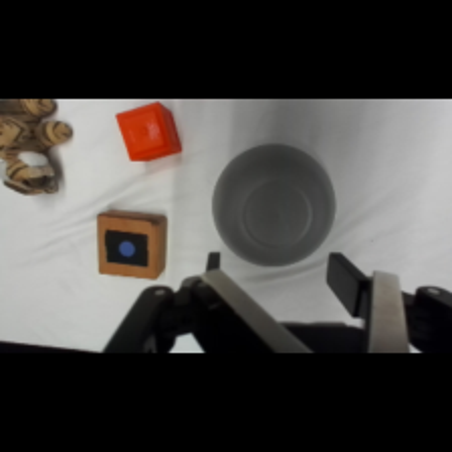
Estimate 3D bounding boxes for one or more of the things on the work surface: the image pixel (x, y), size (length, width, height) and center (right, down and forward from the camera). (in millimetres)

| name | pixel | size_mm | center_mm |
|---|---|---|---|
| gray bowl | [273, 204] | [149, 148, 67] | [60, -29, 324] |
| red cube | [148, 132] | [61, 60, 52] | [-94, -117, 321] |
| wooden block | [130, 245] | [94, 92, 36] | [-135, 26, 364] |

